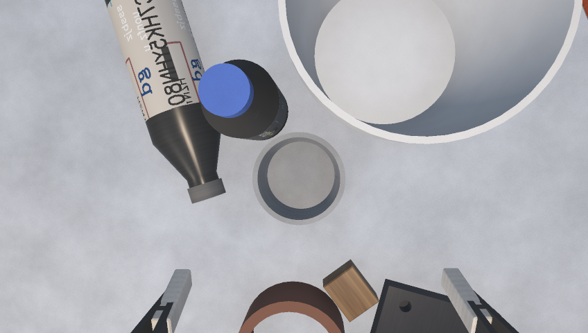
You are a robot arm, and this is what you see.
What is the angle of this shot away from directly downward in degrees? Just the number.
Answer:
4
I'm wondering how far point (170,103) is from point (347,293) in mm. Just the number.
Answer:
216
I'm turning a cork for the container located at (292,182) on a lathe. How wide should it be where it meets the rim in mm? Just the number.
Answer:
67
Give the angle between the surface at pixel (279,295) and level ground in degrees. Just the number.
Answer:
90
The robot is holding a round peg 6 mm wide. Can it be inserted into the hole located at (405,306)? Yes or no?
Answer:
yes
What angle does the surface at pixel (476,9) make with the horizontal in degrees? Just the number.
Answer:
81
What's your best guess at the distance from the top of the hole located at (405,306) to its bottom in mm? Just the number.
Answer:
12
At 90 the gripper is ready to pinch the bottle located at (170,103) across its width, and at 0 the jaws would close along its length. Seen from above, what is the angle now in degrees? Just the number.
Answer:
72
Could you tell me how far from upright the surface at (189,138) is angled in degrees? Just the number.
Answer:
61
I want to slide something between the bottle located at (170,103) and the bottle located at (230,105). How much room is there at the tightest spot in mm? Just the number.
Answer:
5
